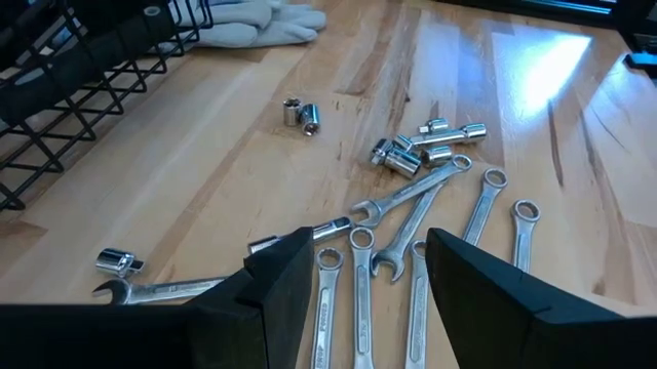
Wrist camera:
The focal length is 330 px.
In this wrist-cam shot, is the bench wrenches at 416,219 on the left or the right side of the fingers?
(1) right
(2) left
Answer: 1
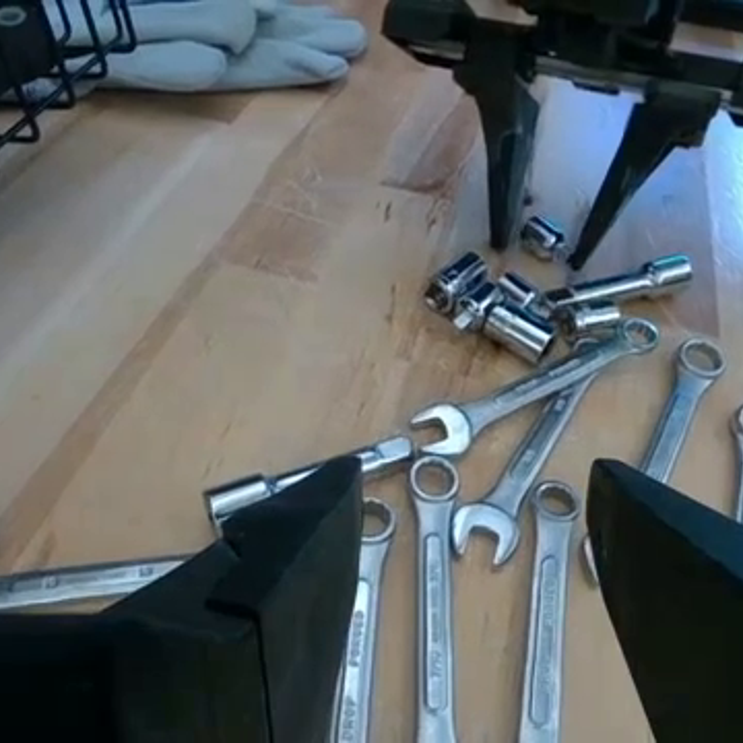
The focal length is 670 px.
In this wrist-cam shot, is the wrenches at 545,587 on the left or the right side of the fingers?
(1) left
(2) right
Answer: 2
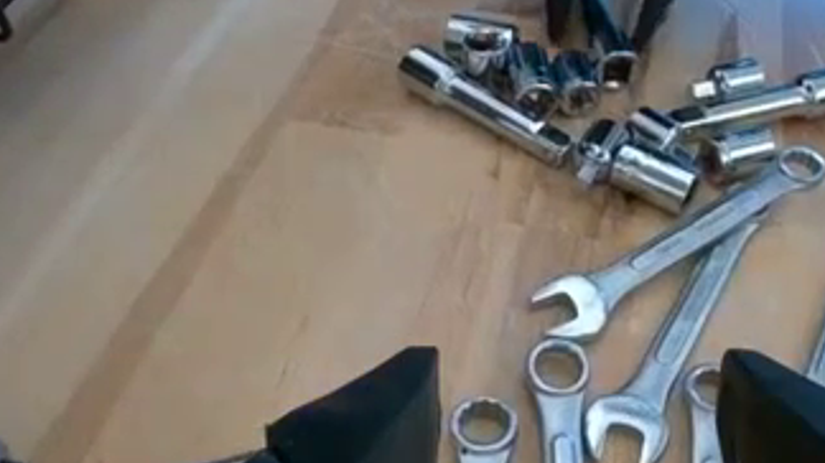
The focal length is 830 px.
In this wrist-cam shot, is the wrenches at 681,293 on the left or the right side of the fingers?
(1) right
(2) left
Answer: 1
